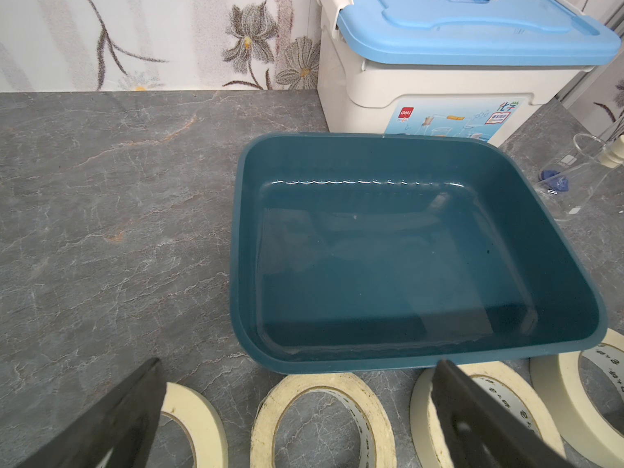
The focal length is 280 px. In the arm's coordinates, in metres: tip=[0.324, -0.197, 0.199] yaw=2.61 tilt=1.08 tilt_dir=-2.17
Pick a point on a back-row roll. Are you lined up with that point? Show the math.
Back-row roll: at (270, 411)
Where the gripper would land if lowered vertically: (271, 402)
Gap right in the image: about -0.001 m
Gap up in the image: about -0.005 m
Image right, in the arm's axes = (cos(yaw), sin(yaw)) = (cos(2.61), sin(2.61)) = (-0.862, 0.507)
Image up, in the arm's axes = (-sin(yaw), cos(yaw)) = (-0.507, -0.862)
Move = gap right * image right + gap up * image up = -0.001 * (-0.862, 0.507) + (-0.005) * (-0.507, -0.862) = (0.003, 0.004) m
New position = tip + move = (0.324, -0.197) + (0.003, 0.004) = (0.327, -0.193) m
Distance to move = sqrt(0.003^2 + 0.004^2) = 0.005 m
Lined up (within 0.02 m)? 0.005 < 0.02, so yes
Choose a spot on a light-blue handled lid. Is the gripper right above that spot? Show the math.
Light-blue handled lid: at (448, 30)
Where the gripper would land if lowered vertically: (271, 402)
Gap right in the image: about 0.161 m
Gap up in the image: about 0.299 m
Image right, in the arm's axes = (cos(yaw), sin(yaw)) = (cos(2.61), sin(2.61)) = (-0.862, 0.507)
Image up, in the arm's axes = (-sin(yaw), cos(yaw)) = (-0.507, -0.862)
Move = gap right * image right + gap up * image up = 0.161 * (-0.862, 0.507) + 0.299 * (-0.507, -0.862) = (-0.290, -0.176) m
New position = tip + move = (0.324, -0.197) + (-0.290, -0.176) = (0.034, -0.373) m
Distance to move = sqrt((-0.290)^2 + (-0.176)^2) = 0.339 m
Lined up (within 0.02 m)? 0.339 >= 0.02, so no
